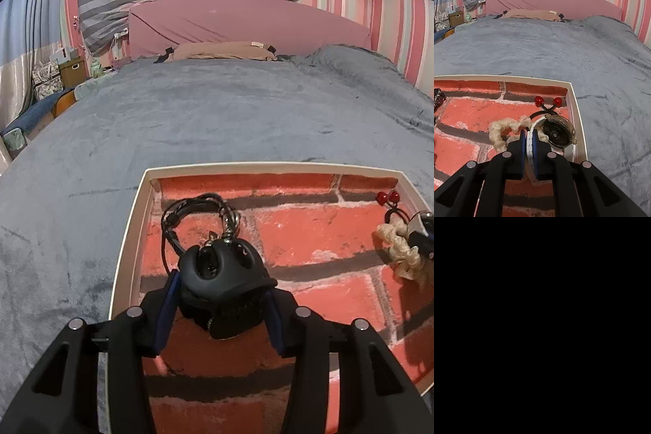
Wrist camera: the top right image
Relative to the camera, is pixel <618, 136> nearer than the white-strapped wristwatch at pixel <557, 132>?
No
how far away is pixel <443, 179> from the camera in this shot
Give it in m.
0.08 meters
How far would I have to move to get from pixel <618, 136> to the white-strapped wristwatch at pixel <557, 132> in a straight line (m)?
0.14 meters
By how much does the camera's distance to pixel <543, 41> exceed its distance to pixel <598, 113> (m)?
0.21 meters
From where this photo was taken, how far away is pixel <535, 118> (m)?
0.17 meters
